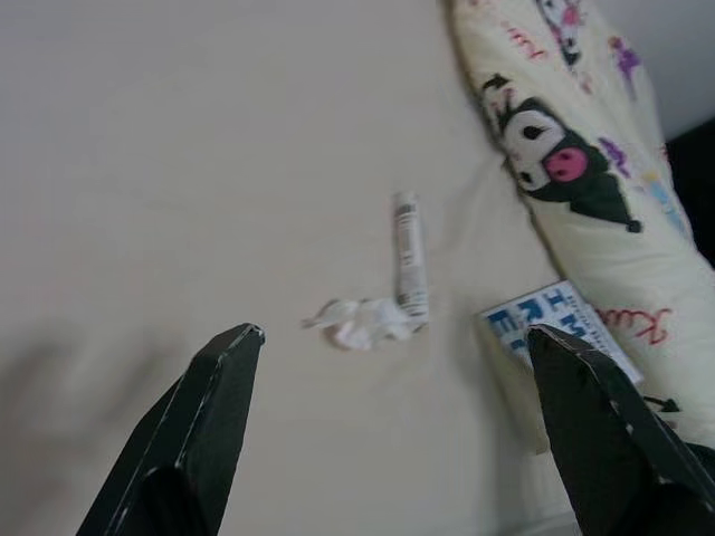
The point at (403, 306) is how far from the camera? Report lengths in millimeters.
It's about 413 millimetres away.
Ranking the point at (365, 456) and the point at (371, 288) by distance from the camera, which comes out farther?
Probably the point at (371, 288).
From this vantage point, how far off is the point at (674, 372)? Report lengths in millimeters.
About 548 millimetres from the camera.
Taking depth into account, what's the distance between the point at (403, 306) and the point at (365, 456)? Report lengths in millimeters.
approx 133 millimetres
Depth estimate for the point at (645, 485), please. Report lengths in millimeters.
The camera is 67 millimetres from the point at (645, 485).
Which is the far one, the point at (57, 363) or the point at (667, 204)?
The point at (667, 204) is deeper.
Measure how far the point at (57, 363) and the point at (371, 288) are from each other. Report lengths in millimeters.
Roughly 239 millimetres in a straight line.
